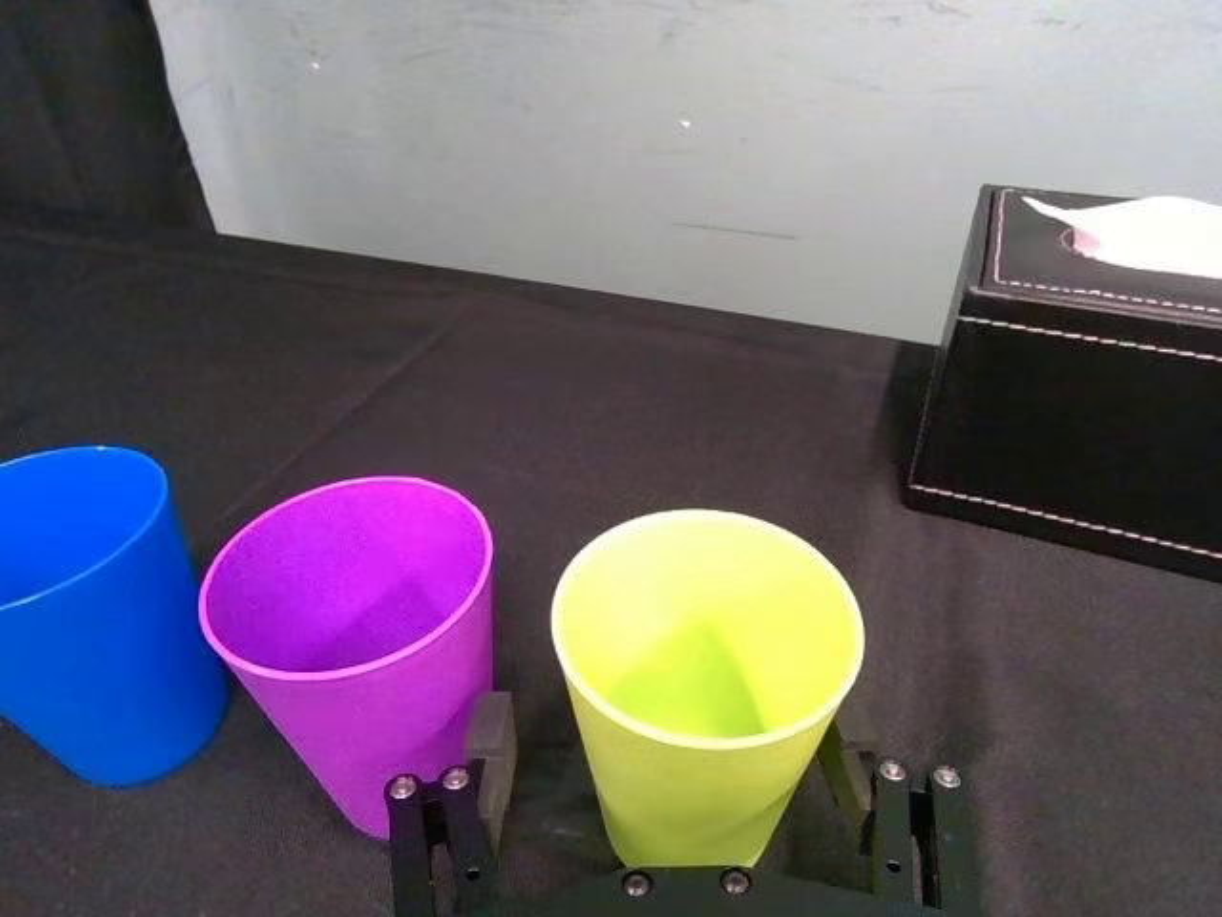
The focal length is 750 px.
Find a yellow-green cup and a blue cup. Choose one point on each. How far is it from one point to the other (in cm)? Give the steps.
Yellow-green cup: at (711, 640), depth ≈ 19.6 cm
Blue cup: at (111, 679), depth ≈ 18.4 cm
Difference in the image plane ≈ 15.0 cm
Depth difference = 19.6 - 18.4 = 1.2 cm
Straight-line distance = sqrt(difference in the image plane^2 + depth difference^2) = sqrt(15.0^2 + 1.2^2) = 15.0 cm
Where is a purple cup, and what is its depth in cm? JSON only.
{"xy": [346, 606], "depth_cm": 20.7}
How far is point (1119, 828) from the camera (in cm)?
20.1
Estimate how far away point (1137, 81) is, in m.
0.519
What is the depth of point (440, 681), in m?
0.161
